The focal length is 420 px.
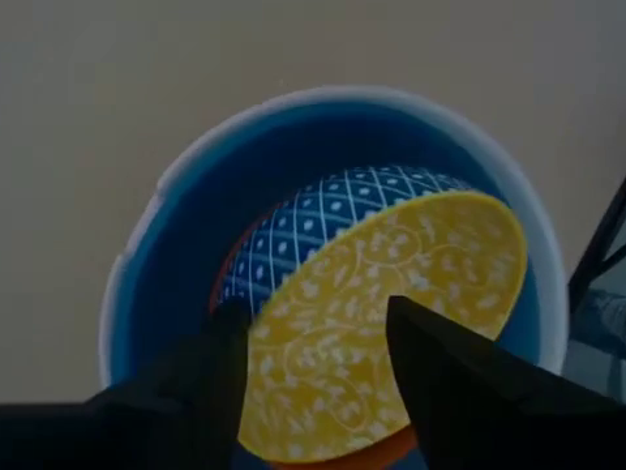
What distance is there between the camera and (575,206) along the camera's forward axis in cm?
32.4

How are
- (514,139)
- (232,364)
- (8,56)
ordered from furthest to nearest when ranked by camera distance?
(514,139), (8,56), (232,364)

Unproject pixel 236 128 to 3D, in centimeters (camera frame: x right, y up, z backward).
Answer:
(-2.9, 4.0, -15.6)

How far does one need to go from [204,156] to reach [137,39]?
112mm

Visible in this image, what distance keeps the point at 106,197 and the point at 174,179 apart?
3.82 inches

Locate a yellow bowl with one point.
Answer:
[343,321]

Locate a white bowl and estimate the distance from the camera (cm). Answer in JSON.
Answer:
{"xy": [128, 263], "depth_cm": 13.8}

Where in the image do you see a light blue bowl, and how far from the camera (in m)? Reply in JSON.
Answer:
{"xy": [258, 157], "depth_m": 0.166}

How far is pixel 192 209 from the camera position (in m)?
0.153

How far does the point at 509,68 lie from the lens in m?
0.293

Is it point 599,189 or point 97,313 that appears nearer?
point 97,313

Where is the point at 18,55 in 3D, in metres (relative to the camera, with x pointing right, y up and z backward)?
(-0.146, 0.089, -0.199)

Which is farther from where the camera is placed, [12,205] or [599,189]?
[599,189]

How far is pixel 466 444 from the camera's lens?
0.071 meters

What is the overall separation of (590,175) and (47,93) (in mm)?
362

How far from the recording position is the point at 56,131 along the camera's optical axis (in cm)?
20.8

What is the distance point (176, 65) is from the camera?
8.81 inches

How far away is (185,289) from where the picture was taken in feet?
0.517

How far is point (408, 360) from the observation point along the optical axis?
3.62 inches

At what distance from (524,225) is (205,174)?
135 mm
